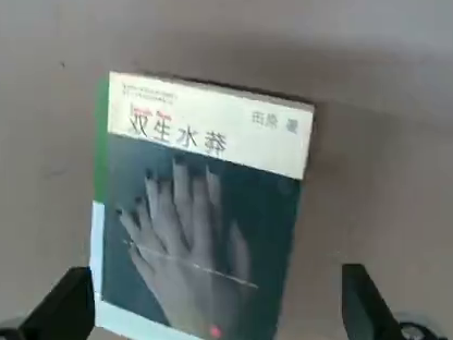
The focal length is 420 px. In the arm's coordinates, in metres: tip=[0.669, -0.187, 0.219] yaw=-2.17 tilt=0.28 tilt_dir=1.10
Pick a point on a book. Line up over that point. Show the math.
Book: at (200, 161)
Where the gripper would land: (291, 166)
Offset right in the image ~ -0.071 m
Offset up in the image ~ -0.002 m
Image right, in the arm's axes = (cos(yaw), sin(yaw)) = (cos(-2.17), sin(-2.17)) = (-0.564, -0.826)
Image up, in the arm's axes = (-sin(yaw), cos(yaw)) = (0.826, -0.564)
Move = offset right * image right + offset up * image up = -0.071 * (-0.564, -0.826) + (-0.002) * (0.826, -0.564) = (0.038, 0.060) m
Target = tip + move = (0.669, -0.187) + (0.038, 0.060) = (0.707, -0.127) m
Length of the move = sqrt(0.038**2 + 0.060**2) = 0.071 m
Lined up before moving (within 0.02 m)? 0.071 >= 0.02, so no
